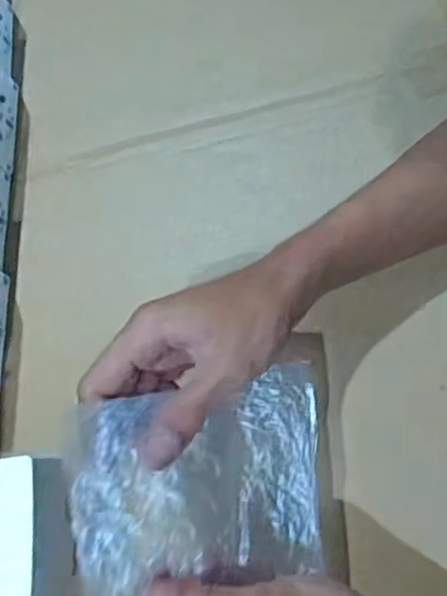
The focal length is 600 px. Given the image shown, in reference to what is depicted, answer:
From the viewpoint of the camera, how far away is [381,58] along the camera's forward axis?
459 mm

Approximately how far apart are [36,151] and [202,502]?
327 mm

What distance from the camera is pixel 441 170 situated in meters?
0.347

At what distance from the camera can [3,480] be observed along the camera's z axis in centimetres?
34.9

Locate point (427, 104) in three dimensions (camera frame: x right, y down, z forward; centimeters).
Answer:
(16.3, -15.6, 44.3)

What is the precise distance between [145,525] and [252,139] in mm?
292

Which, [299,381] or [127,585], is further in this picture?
[299,381]

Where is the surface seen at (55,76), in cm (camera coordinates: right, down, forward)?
(-14.4, -19.7, 53.3)

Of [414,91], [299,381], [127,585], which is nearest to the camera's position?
[127,585]

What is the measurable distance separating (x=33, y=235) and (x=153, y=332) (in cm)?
20.5

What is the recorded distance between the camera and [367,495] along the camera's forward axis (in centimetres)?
38.5

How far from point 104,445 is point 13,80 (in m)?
0.342

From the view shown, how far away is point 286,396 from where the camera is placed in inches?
13.99

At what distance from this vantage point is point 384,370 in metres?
0.398

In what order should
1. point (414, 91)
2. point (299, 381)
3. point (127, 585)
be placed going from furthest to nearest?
point (414, 91)
point (299, 381)
point (127, 585)

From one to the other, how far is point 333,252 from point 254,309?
6.1cm

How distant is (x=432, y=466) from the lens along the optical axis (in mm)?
384

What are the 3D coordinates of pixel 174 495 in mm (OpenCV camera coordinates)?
(-21, 96, 324)

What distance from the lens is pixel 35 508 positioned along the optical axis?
0.348m

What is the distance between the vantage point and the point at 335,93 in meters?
0.465

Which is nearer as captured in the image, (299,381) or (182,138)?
(299,381)

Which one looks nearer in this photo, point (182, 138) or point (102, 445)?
point (102, 445)

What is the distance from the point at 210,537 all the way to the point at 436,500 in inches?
5.85
